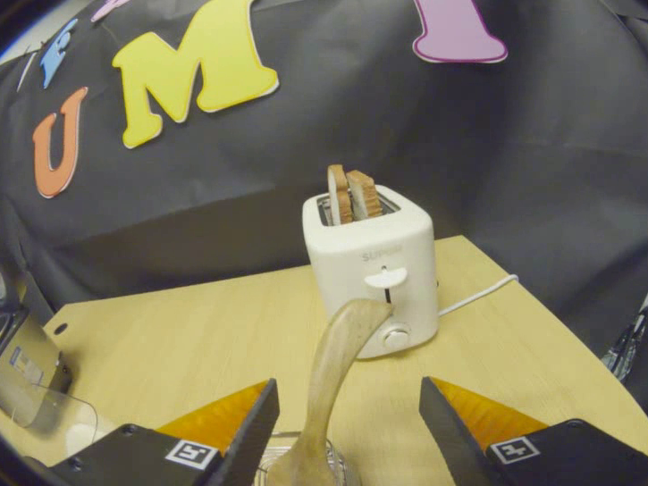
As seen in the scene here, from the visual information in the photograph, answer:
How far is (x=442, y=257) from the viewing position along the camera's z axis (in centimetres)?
46.8

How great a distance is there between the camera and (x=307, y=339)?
351 millimetres

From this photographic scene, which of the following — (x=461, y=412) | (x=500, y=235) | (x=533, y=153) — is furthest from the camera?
(x=500, y=235)

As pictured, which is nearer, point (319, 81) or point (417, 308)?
point (417, 308)

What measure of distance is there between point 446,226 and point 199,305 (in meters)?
0.480

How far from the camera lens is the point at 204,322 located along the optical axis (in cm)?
43.5

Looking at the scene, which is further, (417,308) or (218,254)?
(218,254)

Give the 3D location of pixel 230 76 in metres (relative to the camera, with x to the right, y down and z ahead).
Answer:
(-0.157, -0.319, 0.398)

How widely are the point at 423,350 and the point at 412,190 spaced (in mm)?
298

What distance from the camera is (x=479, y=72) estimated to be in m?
0.337

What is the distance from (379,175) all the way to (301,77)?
8.65 inches

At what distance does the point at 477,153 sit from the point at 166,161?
543mm

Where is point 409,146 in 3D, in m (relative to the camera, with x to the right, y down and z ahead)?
(0.130, -0.174, 0.426)

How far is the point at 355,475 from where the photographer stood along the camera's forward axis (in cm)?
16.0

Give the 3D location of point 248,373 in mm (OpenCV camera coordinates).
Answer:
(-92, 170, 305)

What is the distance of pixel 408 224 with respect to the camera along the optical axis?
0.852 feet

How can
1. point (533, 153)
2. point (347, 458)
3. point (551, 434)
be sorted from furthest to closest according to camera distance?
point (533, 153) > point (347, 458) > point (551, 434)

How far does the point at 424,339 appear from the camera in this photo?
29.0 cm

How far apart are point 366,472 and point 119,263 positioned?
70.2 cm

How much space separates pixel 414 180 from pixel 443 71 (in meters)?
0.213

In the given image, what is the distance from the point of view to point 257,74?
15.43 inches

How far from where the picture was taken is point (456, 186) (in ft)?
1.502

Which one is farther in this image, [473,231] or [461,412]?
[473,231]
